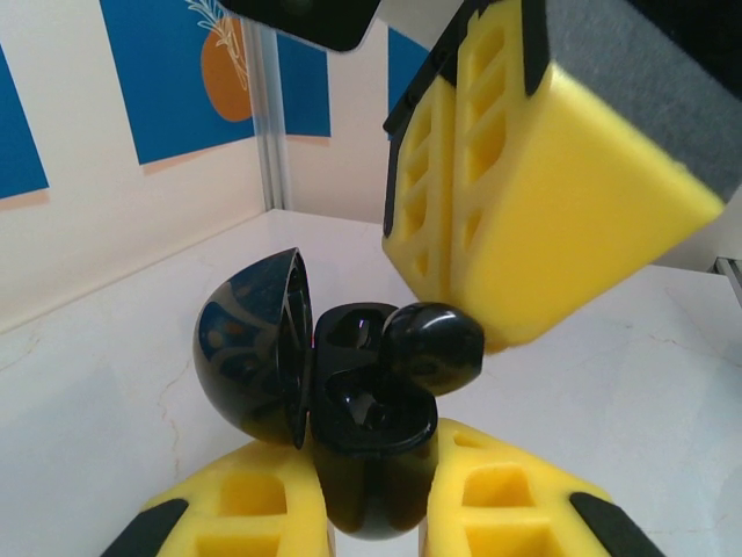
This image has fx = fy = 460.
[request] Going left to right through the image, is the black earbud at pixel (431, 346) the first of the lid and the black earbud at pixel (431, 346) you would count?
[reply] no
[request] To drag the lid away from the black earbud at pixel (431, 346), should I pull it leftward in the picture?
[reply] yes
